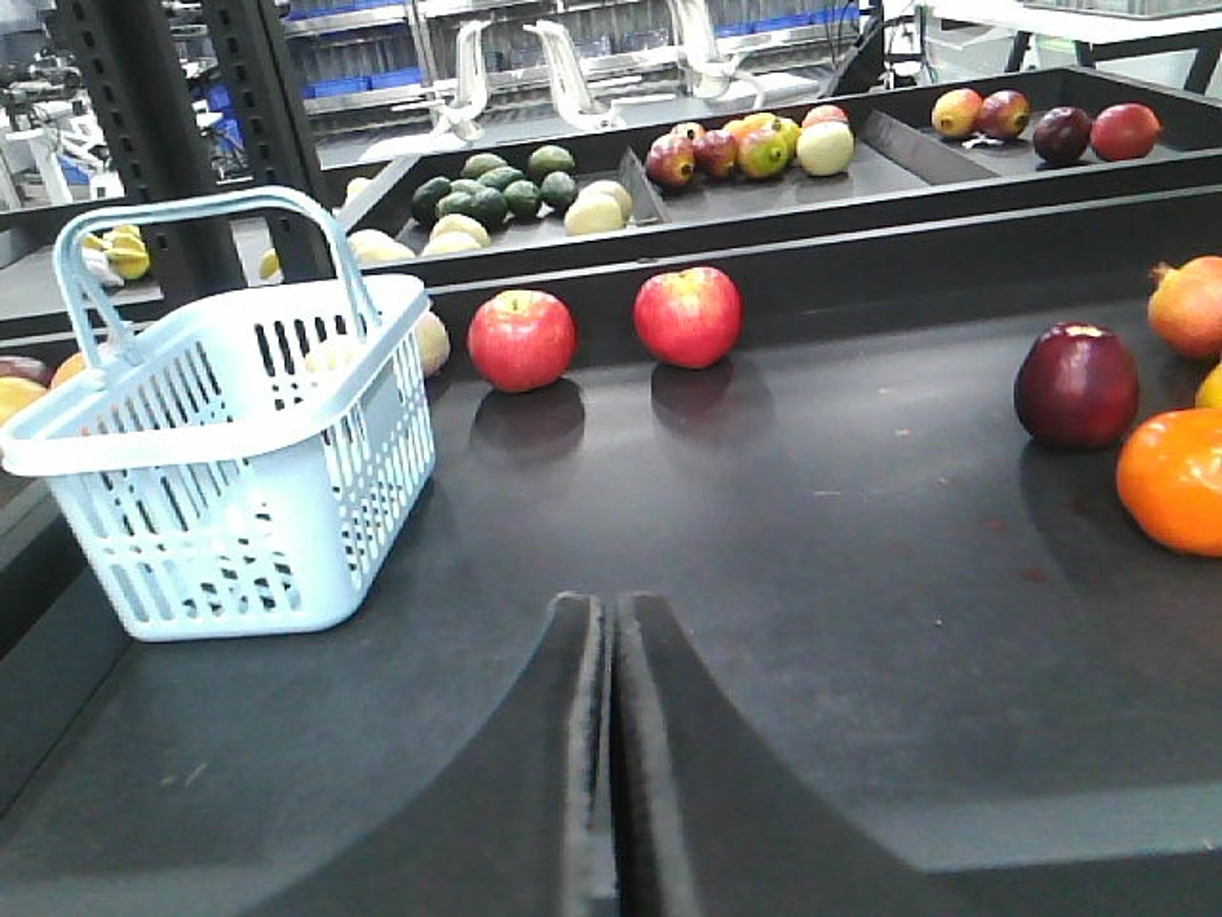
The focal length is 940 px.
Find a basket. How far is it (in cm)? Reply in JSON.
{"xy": [230, 459], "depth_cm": 50.5}
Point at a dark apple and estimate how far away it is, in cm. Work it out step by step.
Pixel: (1075, 384)
Endpoints: (1076, 323), (1076, 449)
Apparent size = 449 − 323 = 126 px
Physical size ≈ 8.5 cm
Depth = focal length × physical size / apparent size = 940 × 8.5 / 126 = 63.4 cm
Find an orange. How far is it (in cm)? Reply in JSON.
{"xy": [1175, 478], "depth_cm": 52.2}
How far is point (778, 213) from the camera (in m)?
1.056
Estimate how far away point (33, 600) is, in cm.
59.6
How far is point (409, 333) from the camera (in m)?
0.709
